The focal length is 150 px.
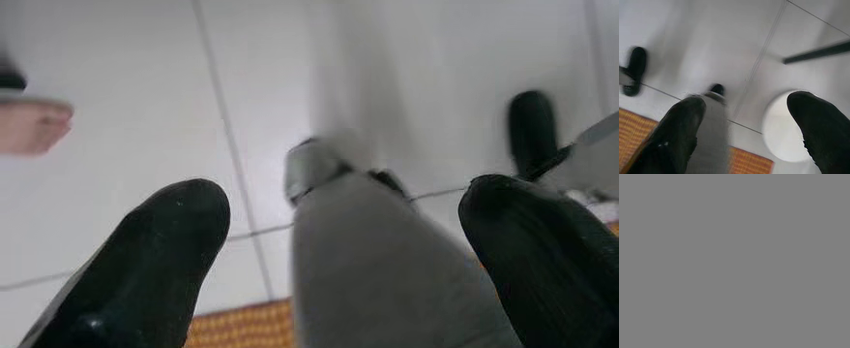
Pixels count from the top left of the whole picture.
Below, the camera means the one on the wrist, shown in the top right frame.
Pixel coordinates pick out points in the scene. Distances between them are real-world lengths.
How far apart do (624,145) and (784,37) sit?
0.749 m

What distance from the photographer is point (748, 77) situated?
590 millimetres

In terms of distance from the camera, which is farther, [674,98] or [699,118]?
[674,98]

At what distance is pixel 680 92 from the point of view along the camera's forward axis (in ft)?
1.890

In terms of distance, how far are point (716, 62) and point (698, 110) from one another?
0.503 meters

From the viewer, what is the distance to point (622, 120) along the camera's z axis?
546mm

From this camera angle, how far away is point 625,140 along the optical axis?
0.541 meters

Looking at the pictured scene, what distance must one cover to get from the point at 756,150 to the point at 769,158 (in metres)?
0.067

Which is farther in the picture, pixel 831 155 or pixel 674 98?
pixel 674 98

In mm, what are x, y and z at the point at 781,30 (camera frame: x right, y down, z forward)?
(191, -215, 596)

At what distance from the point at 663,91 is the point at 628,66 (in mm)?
144

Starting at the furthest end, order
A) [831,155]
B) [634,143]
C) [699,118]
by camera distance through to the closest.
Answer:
[634,143]
[699,118]
[831,155]

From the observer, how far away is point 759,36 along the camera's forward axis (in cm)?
58.8

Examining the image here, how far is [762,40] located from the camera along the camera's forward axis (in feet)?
1.932

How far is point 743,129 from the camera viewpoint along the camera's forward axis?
599mm

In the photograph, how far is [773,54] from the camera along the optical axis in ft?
1.956

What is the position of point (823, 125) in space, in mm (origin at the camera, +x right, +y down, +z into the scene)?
(42, 20, 68)
